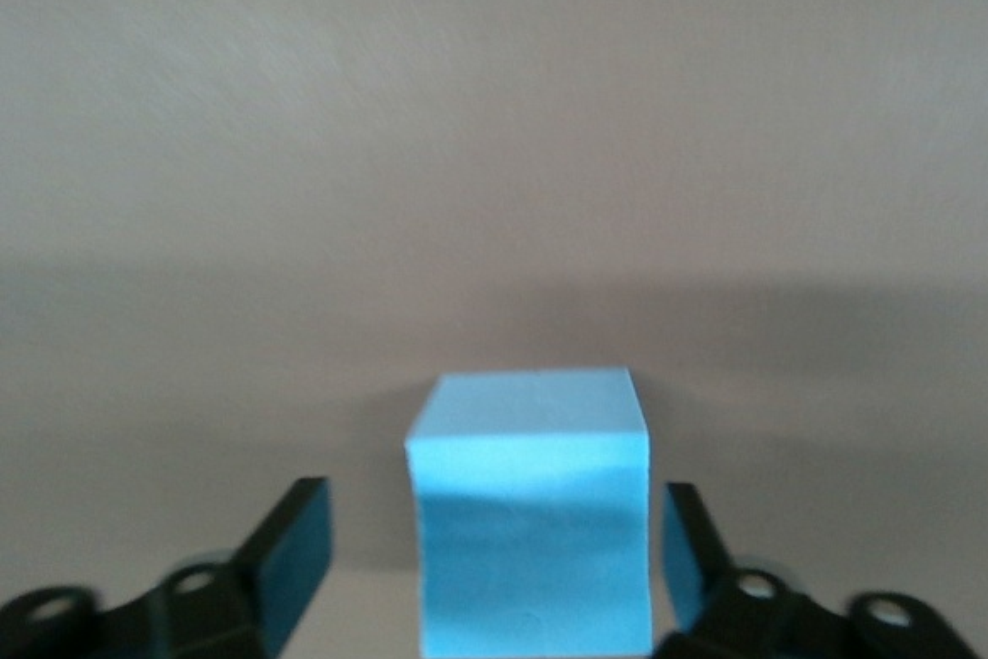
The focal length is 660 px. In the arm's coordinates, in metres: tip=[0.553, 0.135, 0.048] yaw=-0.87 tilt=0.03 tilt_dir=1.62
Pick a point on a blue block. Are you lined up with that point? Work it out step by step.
Blue block: at (531, 458)
Where the gripper would land: (501, 504)
Gap right in the image ≈ 0.008 m
Gap up in the image ≈ 0.016 m
Image right, in the arm's axes = (cos(yaw), sin(yaw)) = (cos(-0.87), sin(-0.87)) = (0.645, -0.764)
Image up, in the arm's axes = (-sin(yaw), cos(yaw)) = (0.764, 0.645)
Move = gap right × image right + gap up × image up = 0.008 × (0.645, -0.764) + 0.016 × (0.764, 0.645) = (0.017, 0.004) m
New position = tip + move = (0.553, 0.135) + (0.017, 0.004) = (0.570, 0.139) m
Distance to move = √(0.017² + 0.004²) = 0.017 m
Lined up (within 0.02 m)? 0.017 < 0.02, so yes
